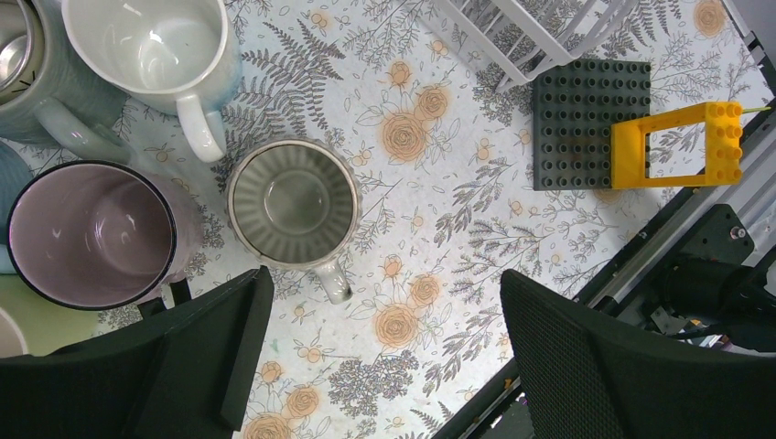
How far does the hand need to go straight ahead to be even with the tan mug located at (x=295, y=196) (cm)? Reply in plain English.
The approach-axis offset between the TCP and the tan mug located at (x=295, y=196) is 15.2 cm.
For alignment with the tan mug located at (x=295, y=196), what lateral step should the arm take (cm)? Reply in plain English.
Centering the tool tip on the tan mug located at (x=295, y=196) calls for a sideways translation of 7.9 cm to the left.
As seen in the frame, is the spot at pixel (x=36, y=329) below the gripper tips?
Yes.
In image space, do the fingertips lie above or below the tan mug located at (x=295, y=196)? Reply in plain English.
In the photo, the fingertips are below the tan mug located at (x=295, y=196).
